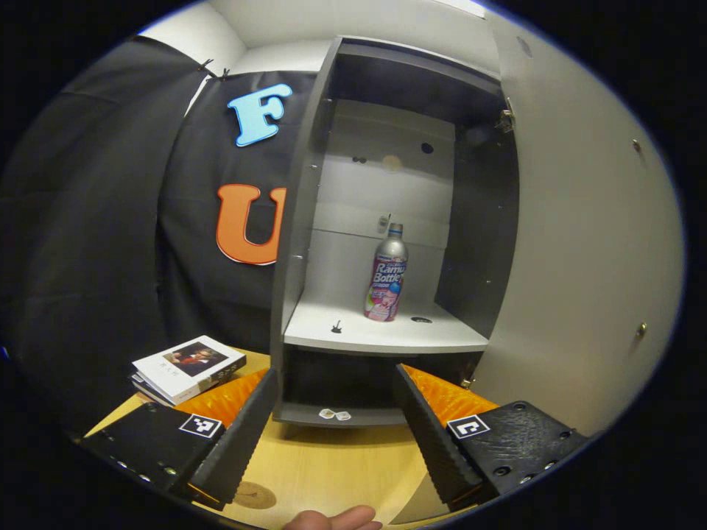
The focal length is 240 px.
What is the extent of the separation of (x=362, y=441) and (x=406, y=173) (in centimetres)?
72.9

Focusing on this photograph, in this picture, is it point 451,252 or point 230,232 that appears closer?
point 451,252

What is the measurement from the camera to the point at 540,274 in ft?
0.808

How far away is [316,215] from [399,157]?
26.7cm

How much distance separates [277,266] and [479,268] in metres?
0.360

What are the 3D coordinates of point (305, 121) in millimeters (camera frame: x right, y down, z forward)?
(-60, -215, 251)

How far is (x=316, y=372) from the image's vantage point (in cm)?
47.8

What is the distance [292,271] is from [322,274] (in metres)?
0.229

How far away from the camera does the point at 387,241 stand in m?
0.397

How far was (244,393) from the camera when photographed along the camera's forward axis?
0.097m

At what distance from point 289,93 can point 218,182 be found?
1.631 feet

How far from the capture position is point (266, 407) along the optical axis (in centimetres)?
10.3

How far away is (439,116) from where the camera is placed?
497 mm

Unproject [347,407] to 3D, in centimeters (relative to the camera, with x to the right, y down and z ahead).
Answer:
(-0.7, 30.7, 37.2)

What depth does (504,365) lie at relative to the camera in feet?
0.887

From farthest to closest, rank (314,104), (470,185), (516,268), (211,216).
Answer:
(211,216), (470,185), (516,268), (314,104)

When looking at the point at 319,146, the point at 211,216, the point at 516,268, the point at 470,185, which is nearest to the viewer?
the point at 516,268

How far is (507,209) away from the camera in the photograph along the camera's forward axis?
0.333 metres

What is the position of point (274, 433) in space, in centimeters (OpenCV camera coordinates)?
(-16.9, 42.3, 36.9)

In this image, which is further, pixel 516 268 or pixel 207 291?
pixel 207 291

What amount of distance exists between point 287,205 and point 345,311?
0.845ft

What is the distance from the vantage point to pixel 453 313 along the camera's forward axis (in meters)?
0.475

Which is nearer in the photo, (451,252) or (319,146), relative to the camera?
(319,146)
